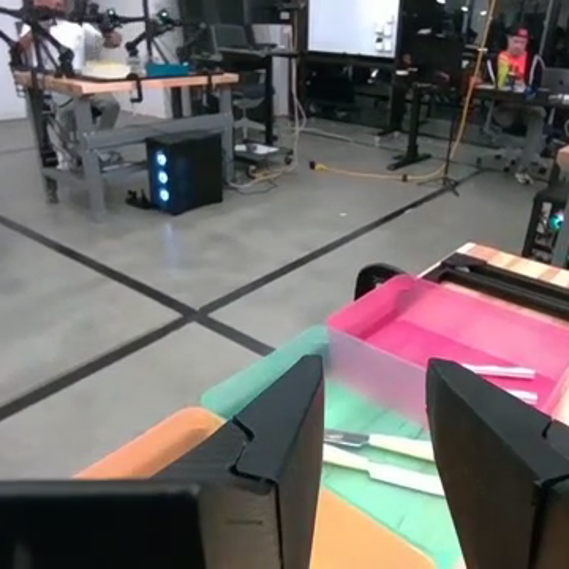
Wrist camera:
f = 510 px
Along the approach direction, how far must the gripper still advance to reach the knife near <408, 448>?
A: 548 millimeters B: 318 millimeters
B

how far to strafe and how far to raise or lower to aim at the knife near <408, 448>
A: right by 67 millimeters, up by 259 millimeters B: left by 67 millimeters, down by 259 millimeters C: left by 67 millimeters, up by 259 millimeters D: right by 67 millimeters, down by 259 millimeters
D

